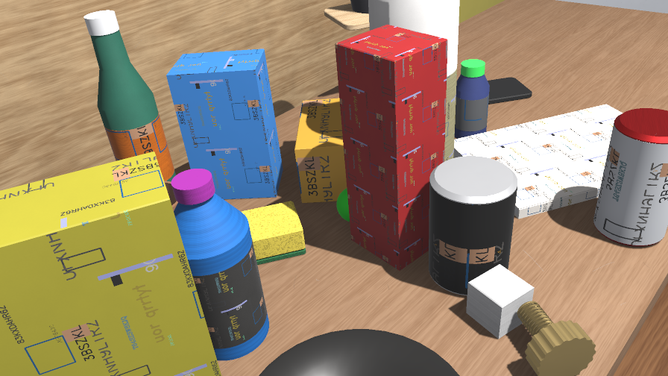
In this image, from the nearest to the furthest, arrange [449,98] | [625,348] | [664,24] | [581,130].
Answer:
[625,348] < [449,98] < [581,130] < [664,24]

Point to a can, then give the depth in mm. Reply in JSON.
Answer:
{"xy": [470, 219], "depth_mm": 462}

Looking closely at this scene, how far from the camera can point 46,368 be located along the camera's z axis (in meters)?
0.333

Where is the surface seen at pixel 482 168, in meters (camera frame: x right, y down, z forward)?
(0.130, -0.017, 0.489)

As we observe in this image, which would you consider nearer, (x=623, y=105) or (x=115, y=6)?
(x=623, y=105)

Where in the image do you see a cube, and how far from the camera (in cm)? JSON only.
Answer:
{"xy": [497, 300], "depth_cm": 45.5}

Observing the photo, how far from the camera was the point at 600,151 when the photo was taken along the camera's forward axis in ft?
2.227

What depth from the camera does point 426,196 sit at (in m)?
0.531

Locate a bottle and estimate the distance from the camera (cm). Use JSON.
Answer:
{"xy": [221, 265], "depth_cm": 42.1}

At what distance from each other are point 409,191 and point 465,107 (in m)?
0.265

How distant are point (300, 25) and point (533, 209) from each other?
2.446 ft

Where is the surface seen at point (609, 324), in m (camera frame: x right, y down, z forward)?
(0.232, 0.115, 0.472)

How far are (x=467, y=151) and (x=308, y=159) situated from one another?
0.212 metres

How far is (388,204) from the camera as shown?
1.693 feet

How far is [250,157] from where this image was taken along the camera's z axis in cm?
64.8

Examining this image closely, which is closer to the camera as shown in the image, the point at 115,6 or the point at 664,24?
the point at 115,6

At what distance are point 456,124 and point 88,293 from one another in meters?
0.549

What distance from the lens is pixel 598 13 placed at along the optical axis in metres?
1.158

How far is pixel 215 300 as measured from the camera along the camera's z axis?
436mm

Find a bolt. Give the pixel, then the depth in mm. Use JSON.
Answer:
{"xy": [555, 343], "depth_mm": 405}

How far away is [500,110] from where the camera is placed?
2.703 ft
